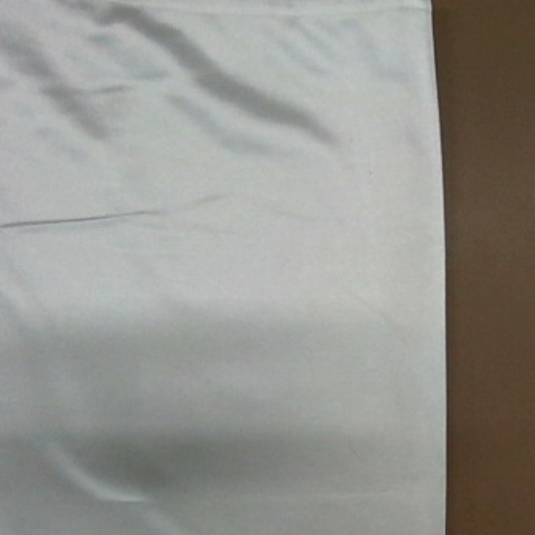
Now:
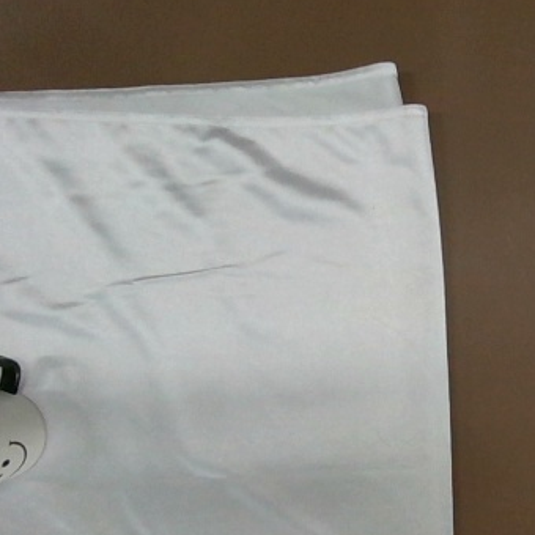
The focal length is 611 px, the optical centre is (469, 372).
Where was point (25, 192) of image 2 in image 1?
out of view
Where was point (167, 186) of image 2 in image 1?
[49, 90]
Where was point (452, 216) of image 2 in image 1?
[459, 157]
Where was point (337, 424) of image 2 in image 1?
[296, 432]
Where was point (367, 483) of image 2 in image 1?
[334, 510]
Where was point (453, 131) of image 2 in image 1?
[466, 37]
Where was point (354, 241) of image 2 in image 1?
[324, 185]
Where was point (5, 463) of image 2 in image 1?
out of view
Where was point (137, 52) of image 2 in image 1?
out of view
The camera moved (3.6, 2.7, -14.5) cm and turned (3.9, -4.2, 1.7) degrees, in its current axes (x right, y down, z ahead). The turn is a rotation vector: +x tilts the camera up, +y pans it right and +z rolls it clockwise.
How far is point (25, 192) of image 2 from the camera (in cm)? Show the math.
In image 1: out of view, so can't triangulate
Estimated depth ≈ 54.9 cm
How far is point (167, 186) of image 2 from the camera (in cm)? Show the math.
In image 1: (49, 90)
Lens distortion: small
Corrected for the turn = (49, 90) rotated by (-3.9, 4.2, -1.7) degrees = (115, 161)
Parallax in x = 115 - 167 = -52 px
Pixels from centre = 115 - 469 = -354 px
Depth = (focal length · move right - pixels from centre · move ahead) / parallax = (611 · 3.6 - (-354) · (-14.5)) / (-52) = (2199.6 - 5133) / (-52) = -2933.4 / (-52) = 56.4 cm
